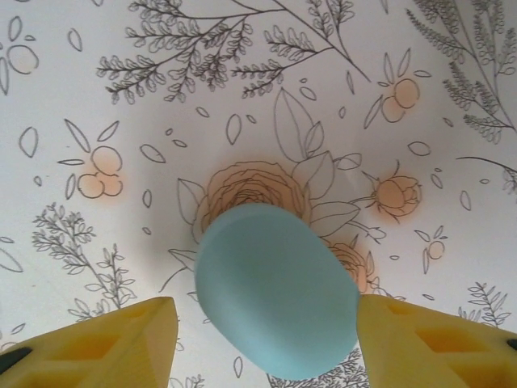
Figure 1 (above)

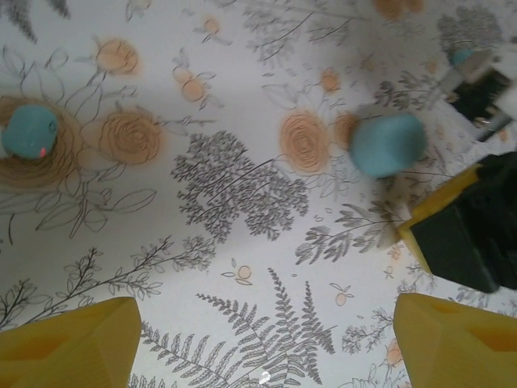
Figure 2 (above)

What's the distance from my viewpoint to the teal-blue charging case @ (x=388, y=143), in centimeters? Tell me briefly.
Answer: The depth of the teal-blue charging case @ (x=388, y=143) is 20.5 centimeters.
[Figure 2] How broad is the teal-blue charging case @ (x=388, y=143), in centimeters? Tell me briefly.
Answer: Measured across, the teal-blue charging case @ (x=388, y=143) comes to 5.2 centimeters.
